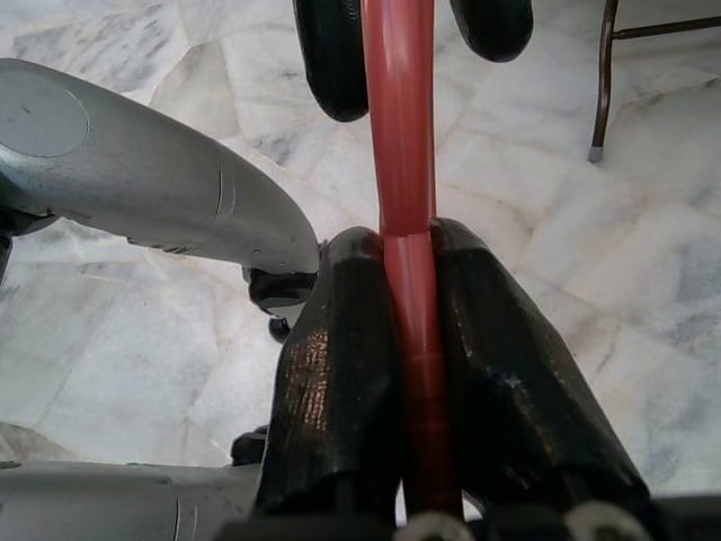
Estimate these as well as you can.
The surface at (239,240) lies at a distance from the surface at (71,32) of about 1.342 m.
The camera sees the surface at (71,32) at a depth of 1.269 m.
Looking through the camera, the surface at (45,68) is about 0.237 m away.
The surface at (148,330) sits 0.891 m from the camera.
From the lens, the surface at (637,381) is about 0.703 m away.
